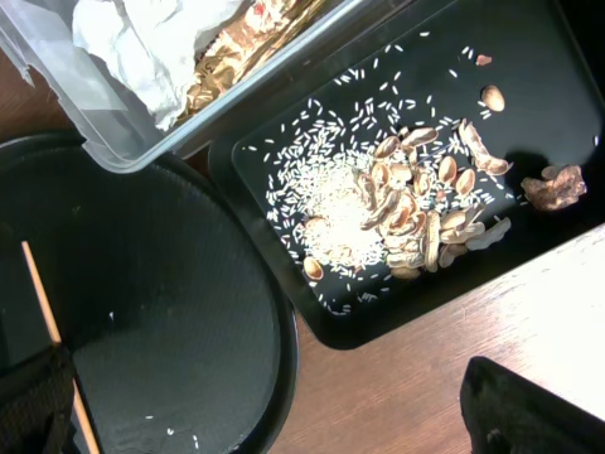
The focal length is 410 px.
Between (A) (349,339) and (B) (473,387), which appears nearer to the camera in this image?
(B) (473,387)

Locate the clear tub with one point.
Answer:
[124, 120]

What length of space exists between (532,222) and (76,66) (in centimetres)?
34.2

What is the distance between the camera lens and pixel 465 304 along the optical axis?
34.7 centimetres

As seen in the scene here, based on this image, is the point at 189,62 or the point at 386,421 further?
the point at 386,421

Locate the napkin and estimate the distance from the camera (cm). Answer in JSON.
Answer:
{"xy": [138, 51], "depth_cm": 26.0}

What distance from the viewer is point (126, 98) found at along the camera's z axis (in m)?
0.276

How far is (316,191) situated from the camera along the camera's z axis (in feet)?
1.067

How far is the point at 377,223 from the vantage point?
0.329m

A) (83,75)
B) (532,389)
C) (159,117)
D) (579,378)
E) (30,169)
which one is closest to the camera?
(532,389)

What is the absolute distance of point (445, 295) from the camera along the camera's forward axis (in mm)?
324

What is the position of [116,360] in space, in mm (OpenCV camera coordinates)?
(-170, 122, 359)

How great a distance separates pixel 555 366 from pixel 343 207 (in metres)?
0.224

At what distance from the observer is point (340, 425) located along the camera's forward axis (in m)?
0.376

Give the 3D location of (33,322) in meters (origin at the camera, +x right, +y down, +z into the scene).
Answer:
(-0.246, 0.087, 0.351)

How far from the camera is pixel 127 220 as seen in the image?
1.070 ft

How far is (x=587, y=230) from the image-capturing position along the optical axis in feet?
1.009

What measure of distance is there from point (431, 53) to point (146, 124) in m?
0.211

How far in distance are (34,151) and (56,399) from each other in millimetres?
298

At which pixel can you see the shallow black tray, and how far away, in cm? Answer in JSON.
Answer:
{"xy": [571, 76], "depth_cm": 30.6}
